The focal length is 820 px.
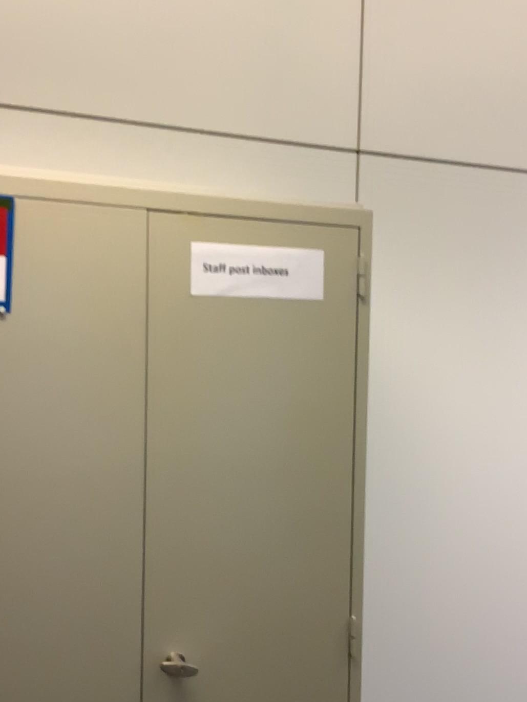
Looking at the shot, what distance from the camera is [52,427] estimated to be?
1546 mm

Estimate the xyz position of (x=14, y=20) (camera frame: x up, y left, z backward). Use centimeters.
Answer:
(78, 59, -198)

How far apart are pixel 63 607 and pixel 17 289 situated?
1.99ft

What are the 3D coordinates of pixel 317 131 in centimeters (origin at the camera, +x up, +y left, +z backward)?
(61, -15, -231)

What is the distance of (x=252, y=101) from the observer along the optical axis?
2.22 meters

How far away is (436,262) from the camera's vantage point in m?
2.47

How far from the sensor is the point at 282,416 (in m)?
1.73

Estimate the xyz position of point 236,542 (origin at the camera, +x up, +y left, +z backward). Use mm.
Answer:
(-398, 55, -1703)

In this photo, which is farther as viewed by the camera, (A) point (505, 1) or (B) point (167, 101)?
(A) point (505, 1)

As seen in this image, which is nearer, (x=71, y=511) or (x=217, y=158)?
(x=71, y=511)

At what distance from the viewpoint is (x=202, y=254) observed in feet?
5.42

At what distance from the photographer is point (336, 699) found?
1808 millimetres

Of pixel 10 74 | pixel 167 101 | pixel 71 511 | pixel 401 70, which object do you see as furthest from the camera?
pixel 401 70

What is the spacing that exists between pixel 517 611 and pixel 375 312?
1.11m

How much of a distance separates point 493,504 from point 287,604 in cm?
108

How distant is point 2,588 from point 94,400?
0.38 metres

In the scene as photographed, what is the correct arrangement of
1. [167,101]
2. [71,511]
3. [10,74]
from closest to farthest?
1. [71,511]
2. [10,74]
3. [167,101]

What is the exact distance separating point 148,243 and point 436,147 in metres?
1.19

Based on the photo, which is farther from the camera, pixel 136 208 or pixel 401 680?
pixel 401 680

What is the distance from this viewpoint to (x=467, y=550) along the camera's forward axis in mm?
2553

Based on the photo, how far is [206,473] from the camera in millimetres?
1669

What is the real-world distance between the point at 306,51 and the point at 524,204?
2.81 feet

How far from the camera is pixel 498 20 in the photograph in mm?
2522
